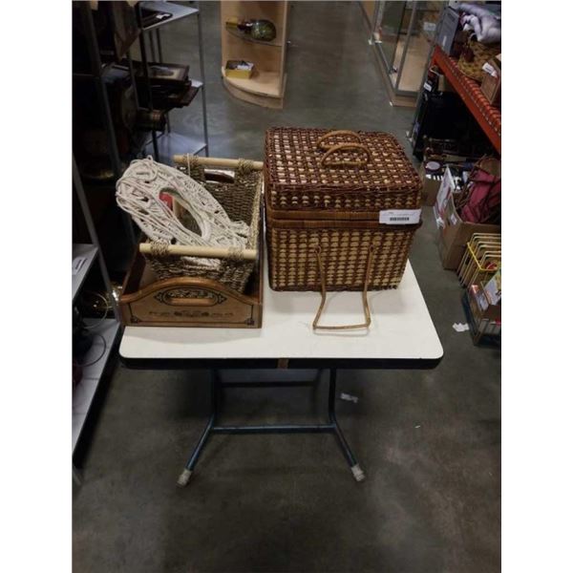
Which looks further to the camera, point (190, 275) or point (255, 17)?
point (255, 17)

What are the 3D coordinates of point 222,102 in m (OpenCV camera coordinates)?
(-0.67, -1.91, 4.34)

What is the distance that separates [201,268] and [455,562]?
4.52ft

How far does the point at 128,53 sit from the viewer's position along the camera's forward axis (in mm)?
2154

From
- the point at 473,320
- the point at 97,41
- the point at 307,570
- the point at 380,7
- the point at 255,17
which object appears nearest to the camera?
the point at 307,570

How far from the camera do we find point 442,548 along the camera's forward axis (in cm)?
151

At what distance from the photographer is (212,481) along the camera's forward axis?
1.62 m

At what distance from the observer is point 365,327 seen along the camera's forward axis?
112 cm

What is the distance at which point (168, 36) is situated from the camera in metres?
5.64

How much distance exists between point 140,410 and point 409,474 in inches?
45.6

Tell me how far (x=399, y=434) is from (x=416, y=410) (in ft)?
0.52

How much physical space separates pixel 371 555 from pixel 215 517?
22.7 inches

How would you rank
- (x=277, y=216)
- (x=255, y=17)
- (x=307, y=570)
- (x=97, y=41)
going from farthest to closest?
(x=255, y=17) → (x=97, y=41) → (x=307, y=570) → (x=277, y=216)

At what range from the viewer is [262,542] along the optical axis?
1.49 metres

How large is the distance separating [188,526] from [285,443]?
0.47m

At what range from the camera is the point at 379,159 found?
113 cm

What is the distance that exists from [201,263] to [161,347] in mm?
231

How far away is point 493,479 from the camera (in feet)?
5.58

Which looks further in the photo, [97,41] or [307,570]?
[97,41]

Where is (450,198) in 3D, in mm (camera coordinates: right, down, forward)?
(1021, -551, 2600)

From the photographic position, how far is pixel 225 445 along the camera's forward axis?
1729 millimetres

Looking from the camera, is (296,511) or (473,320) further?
(473,320)

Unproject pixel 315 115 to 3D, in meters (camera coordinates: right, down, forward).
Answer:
(0.30, -1.76, 4.28)
